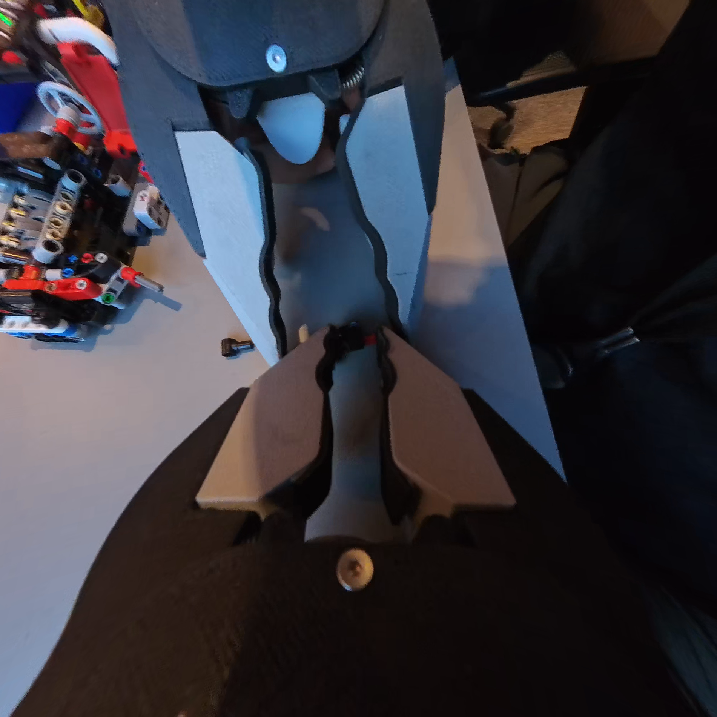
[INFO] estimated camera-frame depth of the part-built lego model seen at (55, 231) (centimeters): 14.9
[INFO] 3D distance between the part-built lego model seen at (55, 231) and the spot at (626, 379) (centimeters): 28.6
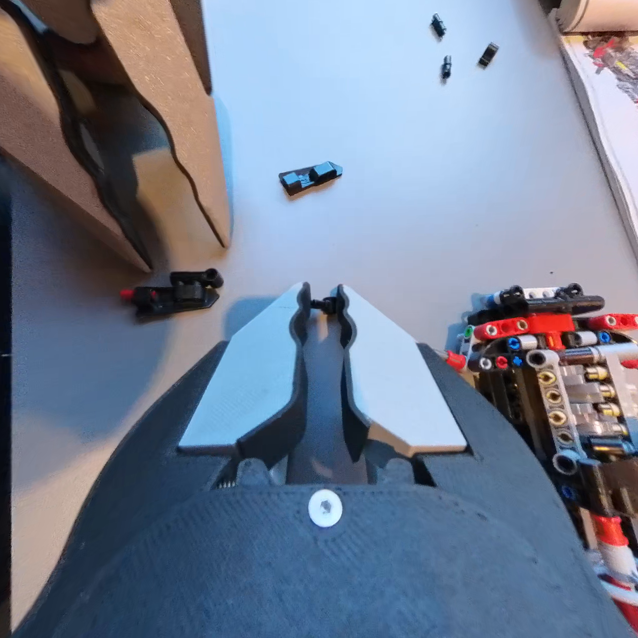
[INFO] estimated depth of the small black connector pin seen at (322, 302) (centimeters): 14.7
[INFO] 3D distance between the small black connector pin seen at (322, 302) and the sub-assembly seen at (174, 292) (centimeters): 7.4
